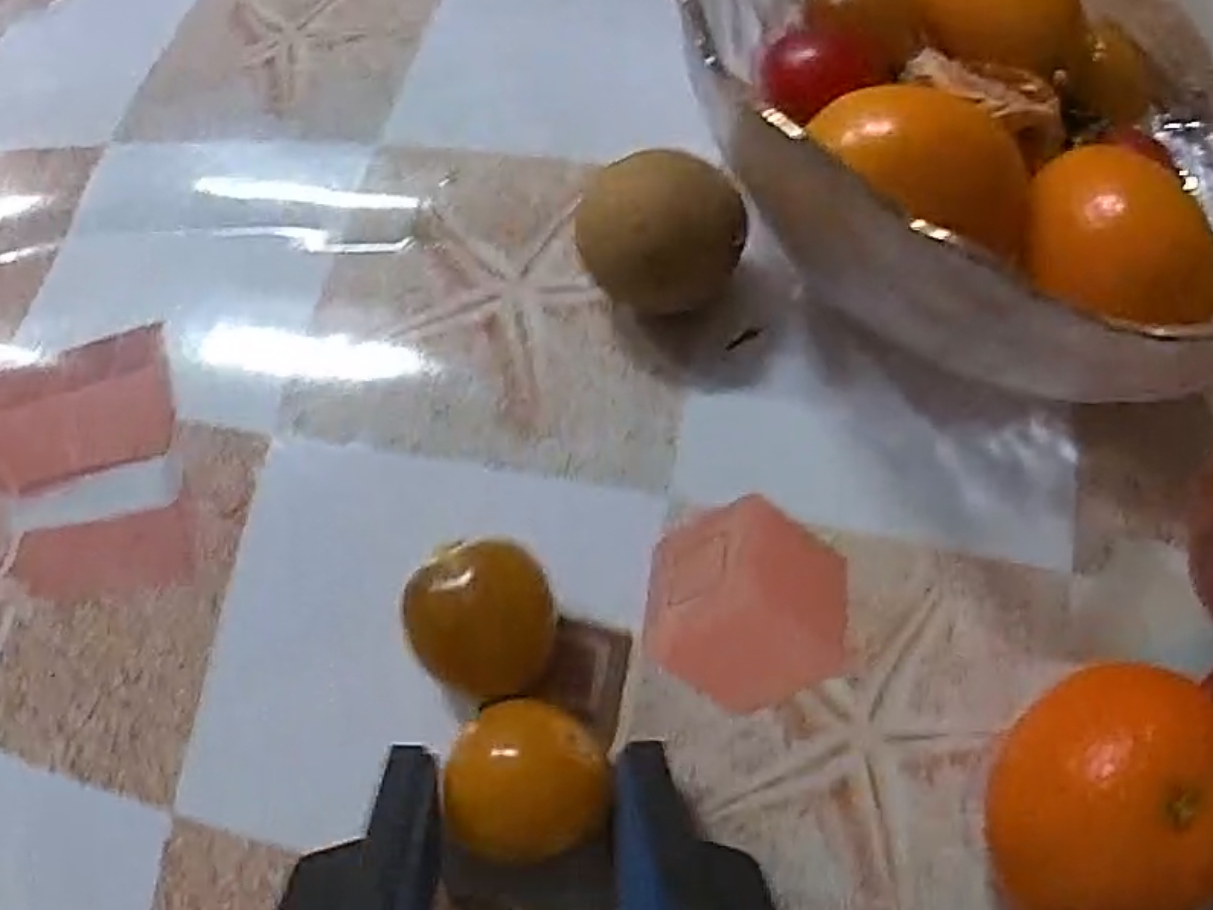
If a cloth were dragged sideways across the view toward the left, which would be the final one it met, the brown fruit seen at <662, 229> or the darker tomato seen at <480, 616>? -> The darker tomato
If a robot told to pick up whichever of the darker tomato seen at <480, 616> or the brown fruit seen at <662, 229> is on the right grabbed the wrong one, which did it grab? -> The darker tomato
